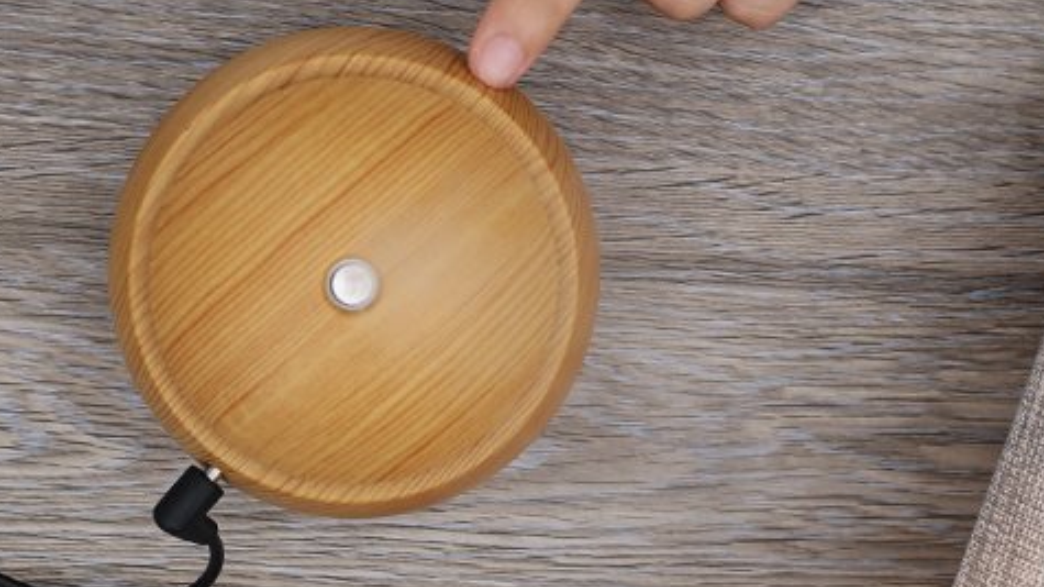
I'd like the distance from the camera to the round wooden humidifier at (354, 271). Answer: I'd say 42.3 centimetres.
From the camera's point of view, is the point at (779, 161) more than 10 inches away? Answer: yes
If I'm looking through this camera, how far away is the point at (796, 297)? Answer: The camera is 49.9 centimetres from the point at (796, 297).
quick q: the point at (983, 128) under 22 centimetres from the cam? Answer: no
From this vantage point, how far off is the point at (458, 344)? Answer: 42.8 centimetres.
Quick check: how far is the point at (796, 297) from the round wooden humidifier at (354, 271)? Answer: About 11.8 centimetres apart.
